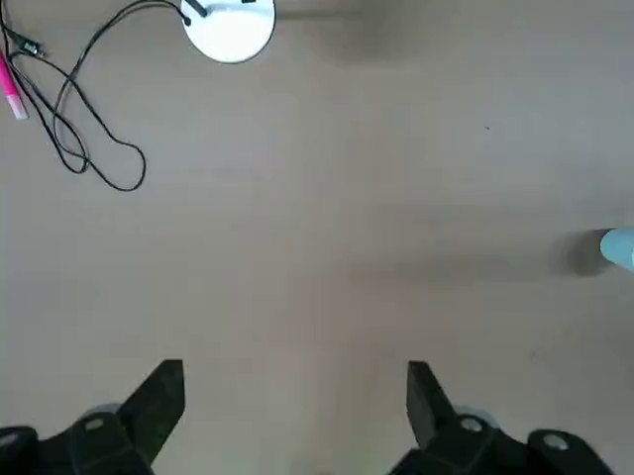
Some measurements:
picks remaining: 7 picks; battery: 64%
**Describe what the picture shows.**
Two black gripper fingers reach in from the bottom over a plain pale surface, with a black cable, a white round object and a pink item near the top left and a light blue object at the right edge.

**How far does the blue cup located at (619, 246) lie from the point of view of this shot?**
~59.1 cm

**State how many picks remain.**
7 picks

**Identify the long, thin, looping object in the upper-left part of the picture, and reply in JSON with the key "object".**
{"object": "black cable"}

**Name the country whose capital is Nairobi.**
Nairobi is the capital of Kenya.

